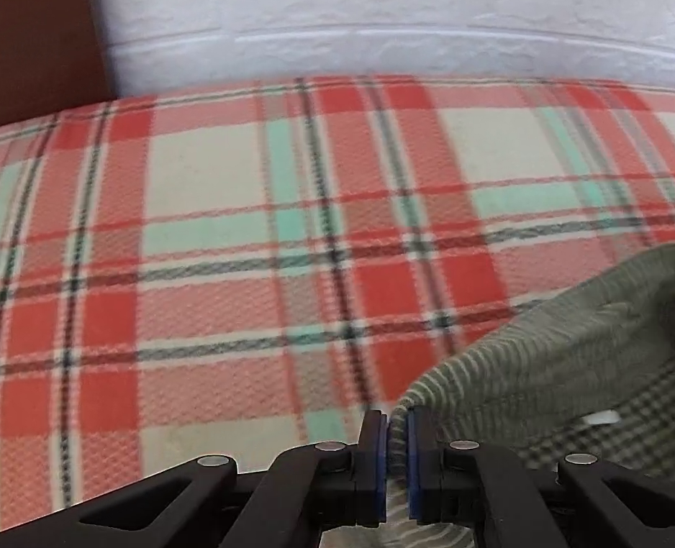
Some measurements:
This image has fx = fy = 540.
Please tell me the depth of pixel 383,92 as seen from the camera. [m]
0.394 m
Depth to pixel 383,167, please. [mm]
348 mm
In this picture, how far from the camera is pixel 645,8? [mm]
415 mm
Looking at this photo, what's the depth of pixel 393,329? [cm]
28.4 cm
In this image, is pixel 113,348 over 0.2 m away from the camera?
yes
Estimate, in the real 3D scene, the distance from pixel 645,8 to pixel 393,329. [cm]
41.5 cm
